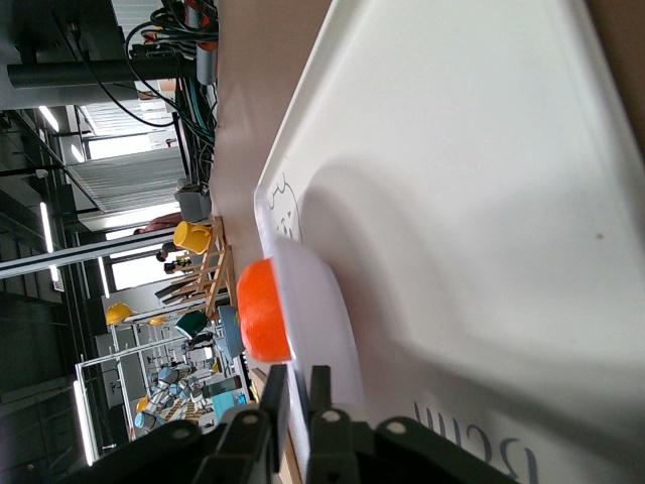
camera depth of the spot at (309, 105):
0.233 metres
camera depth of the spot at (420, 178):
0.149 metres
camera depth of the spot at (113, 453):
0.103 metres
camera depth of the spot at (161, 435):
0.108 metres
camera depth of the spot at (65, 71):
0.695 metres
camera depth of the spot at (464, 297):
0.139 metres
